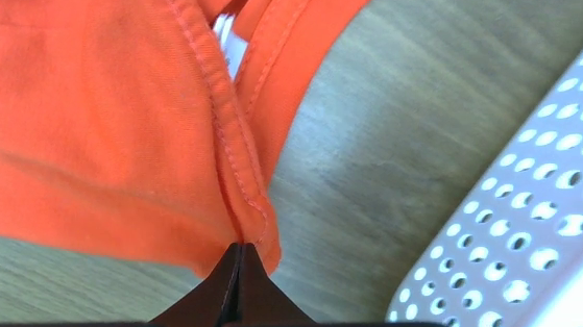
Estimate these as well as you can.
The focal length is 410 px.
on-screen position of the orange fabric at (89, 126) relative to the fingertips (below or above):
above
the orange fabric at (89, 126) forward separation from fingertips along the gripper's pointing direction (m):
0.036
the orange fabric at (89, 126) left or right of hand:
left
